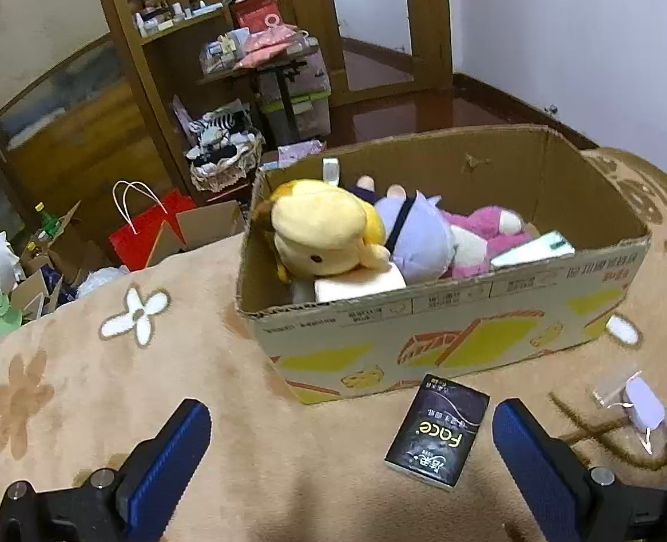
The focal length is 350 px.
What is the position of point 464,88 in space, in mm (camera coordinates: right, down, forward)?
(759, -1111, 1816)

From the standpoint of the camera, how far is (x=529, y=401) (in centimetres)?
20.3

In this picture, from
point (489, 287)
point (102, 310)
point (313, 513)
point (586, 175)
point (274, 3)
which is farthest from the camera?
point (274, 3)

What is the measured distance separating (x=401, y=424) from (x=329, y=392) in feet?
0.171

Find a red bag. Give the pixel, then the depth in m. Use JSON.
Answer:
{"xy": [146, 233], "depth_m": 0.746}

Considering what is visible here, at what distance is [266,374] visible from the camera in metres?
0.260

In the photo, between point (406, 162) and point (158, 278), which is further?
point (158, 278)

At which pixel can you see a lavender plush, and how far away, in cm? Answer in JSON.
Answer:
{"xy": [420, 239], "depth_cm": 23.1}

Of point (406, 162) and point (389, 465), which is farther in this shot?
point (406, 162)

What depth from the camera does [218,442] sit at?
0.740 ft

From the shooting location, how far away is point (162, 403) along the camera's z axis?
10.13 inches

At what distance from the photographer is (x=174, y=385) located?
26.7 cm

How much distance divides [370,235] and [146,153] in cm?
124.7

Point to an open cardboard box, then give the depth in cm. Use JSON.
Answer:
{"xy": [472, 325], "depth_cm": 18.0}

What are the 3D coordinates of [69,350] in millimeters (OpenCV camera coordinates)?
(-312, 83, 322)

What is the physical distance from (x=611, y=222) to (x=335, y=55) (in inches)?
70.46

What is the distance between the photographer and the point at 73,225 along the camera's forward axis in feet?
3.097

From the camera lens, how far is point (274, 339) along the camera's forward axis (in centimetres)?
17.4

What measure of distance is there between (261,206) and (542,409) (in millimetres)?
227

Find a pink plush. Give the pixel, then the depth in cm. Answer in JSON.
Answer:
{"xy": [489, 227], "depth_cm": 24.0}

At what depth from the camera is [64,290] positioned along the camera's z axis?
2.586ft

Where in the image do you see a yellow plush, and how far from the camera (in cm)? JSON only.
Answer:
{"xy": [323, 233], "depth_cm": 17.1}
